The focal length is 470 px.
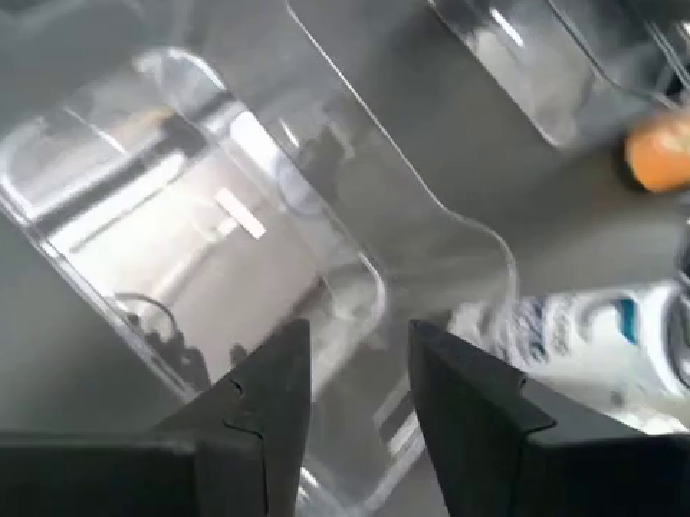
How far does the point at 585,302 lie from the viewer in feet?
0.876

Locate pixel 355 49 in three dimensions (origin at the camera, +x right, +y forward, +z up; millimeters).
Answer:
(8, 350, 157)

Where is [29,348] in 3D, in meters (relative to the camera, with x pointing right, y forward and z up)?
(-0.161, 0.228, -0.046)

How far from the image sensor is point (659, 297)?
0.236 m

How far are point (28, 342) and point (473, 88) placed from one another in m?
0.373

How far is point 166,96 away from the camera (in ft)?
0.915

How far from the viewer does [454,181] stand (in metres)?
0.375

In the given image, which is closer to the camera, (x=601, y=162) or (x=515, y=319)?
(x=515, y=319)

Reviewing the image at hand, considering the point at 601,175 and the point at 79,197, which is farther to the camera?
the point at 601,175

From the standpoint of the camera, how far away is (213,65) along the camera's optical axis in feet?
0.972

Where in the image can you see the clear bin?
(187, 229)

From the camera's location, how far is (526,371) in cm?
29.3

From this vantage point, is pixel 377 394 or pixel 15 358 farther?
pixel 377 394

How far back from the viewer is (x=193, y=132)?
11.16 inches

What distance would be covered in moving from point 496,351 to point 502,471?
0.260 metres

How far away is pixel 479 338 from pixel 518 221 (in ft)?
0.415

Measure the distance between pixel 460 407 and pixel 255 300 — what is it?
22.1 cm

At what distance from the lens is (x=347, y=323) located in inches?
12.27
